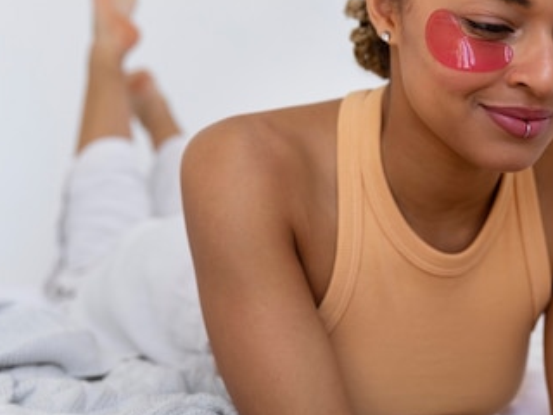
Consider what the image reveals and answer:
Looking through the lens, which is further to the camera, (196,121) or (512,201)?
(196,121)

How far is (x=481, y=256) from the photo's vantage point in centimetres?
123

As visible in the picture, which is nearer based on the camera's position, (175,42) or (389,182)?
(389,182)

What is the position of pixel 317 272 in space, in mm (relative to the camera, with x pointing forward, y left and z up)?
(1178, -39, -62)

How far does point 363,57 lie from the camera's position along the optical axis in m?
1.32

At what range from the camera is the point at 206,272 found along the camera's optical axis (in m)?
1.12

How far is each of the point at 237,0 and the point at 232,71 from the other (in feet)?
0.70

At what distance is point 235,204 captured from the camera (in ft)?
3.62

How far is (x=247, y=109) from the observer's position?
3721mm

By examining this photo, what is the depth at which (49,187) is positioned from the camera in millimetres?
3632

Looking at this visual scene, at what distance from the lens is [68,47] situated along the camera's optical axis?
357 centimetres

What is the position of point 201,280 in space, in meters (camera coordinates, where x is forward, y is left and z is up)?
(1.14, 0.07, -0.07)

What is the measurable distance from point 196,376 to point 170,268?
0.24 metres

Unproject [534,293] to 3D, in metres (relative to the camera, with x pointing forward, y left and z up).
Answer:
(1.26, -0.27, -0.09)

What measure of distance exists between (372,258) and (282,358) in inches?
7.2

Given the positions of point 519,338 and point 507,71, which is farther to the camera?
point 519,338

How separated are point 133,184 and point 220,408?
104 cm

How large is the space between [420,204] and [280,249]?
0.62ft

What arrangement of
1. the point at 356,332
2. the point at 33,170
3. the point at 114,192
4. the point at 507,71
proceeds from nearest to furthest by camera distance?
the point at 507,71, the point at 356,332, the point at 114,192, the point at 33,170

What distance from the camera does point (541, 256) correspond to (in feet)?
4.10

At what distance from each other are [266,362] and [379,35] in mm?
372

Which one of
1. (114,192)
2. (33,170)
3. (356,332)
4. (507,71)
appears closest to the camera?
(507,71)

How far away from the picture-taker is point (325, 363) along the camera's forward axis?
3.47 feet
